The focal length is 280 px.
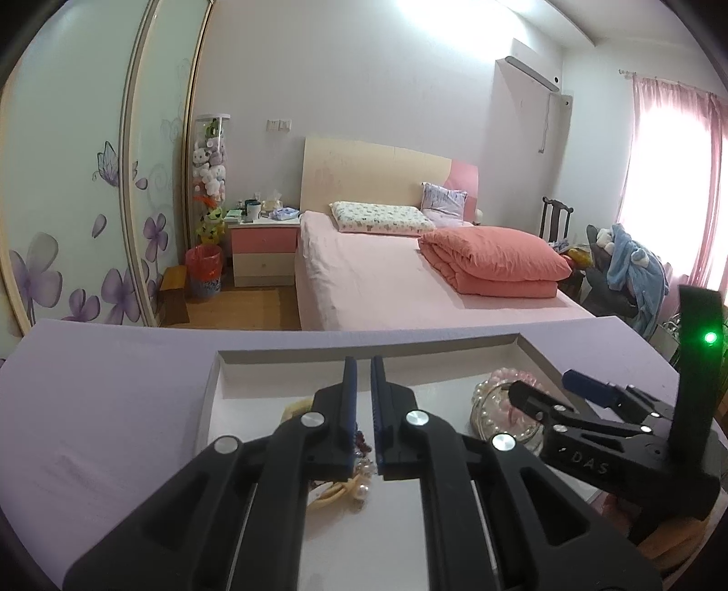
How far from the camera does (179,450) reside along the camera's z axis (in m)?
0.150

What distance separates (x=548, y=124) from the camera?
207.9 cm

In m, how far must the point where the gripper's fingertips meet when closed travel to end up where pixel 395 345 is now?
0.130

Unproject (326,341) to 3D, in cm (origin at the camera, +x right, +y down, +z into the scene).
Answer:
(-3.3, 4.1, 25.4)

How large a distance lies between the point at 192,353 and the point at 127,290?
1.215 metres

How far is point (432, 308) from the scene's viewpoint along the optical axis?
3.383 feet

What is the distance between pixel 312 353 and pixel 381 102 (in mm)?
2140

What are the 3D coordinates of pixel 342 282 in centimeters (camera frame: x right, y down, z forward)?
(-8.2, -5.5, 110.1)

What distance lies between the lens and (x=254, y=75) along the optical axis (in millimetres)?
1402

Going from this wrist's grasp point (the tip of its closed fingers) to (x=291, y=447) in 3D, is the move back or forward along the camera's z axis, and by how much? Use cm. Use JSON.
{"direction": "back", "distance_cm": 6.7}

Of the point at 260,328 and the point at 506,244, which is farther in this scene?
the point at 260,328

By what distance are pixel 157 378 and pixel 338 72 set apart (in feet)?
7.143

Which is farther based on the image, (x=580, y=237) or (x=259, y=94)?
(x=580, y=237)

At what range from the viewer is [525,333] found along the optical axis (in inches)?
14.26

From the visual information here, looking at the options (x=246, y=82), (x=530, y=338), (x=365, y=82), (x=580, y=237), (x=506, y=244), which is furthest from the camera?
(x=580, y=237)

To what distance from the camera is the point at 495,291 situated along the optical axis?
1.161 m

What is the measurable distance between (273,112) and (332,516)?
2.141 meters

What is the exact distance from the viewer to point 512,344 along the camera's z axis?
29.9 centimetres

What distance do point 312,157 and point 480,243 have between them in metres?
1.318

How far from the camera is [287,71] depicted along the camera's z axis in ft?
4.764

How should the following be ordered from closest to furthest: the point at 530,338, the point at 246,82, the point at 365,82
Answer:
the point at 530,338 → the point at 246,82 → the point at 365,82

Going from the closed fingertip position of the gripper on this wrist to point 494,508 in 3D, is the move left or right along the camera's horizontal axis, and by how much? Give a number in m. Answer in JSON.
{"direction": "right", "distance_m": 0.034}

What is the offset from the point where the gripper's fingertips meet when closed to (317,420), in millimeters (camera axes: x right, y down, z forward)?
(-13, 2, -54)

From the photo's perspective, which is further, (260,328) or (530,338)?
(260,328)

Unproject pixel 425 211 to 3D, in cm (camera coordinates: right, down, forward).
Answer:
(47.7, -65.2, 203.2)

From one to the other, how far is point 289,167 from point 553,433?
2094mm

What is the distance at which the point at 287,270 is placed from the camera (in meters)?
1.820
